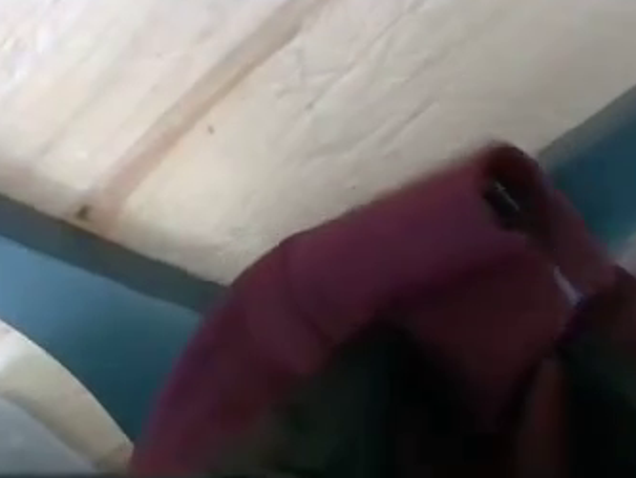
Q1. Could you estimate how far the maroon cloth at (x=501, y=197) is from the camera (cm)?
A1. 9.5 centimeters

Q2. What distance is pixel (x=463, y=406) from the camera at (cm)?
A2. 9.7 centimeters

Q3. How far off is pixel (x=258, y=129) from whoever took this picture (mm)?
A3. 117 millimeters

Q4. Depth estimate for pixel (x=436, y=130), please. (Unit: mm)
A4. 109 millimeters

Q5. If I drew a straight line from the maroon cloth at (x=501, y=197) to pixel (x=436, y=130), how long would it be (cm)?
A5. 2.0 centimeters

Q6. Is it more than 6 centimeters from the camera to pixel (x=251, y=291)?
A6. yes

